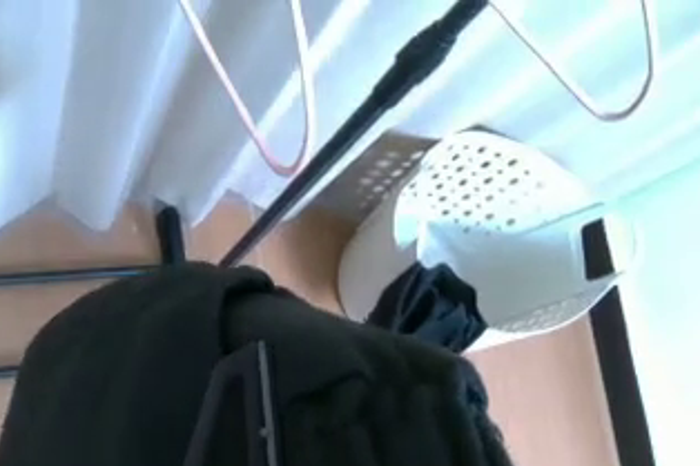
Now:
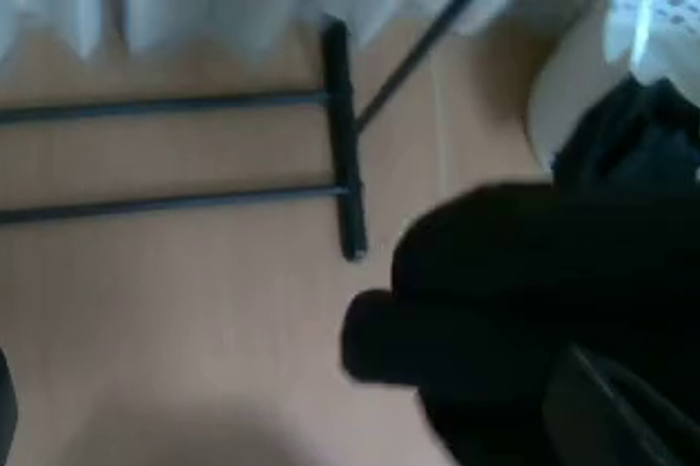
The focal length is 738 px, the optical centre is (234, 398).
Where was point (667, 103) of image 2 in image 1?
[448, 282]
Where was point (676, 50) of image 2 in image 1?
[447, 235]
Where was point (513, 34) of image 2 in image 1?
[319, 220]
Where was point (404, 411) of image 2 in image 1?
out of view
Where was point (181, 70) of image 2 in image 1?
[26, 248]
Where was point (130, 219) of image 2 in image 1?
out of view
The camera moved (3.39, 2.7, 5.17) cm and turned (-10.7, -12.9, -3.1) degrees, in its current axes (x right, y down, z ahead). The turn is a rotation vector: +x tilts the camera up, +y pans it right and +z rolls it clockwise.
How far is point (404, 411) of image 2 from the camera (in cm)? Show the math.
In image 1: out of view, so can't triangulate
Estimated depth ≈ 127.9 cm
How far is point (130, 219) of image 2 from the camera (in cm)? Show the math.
In image 1: out of view, so can't triangulate
Estimated depth ≈ 122.3 cm
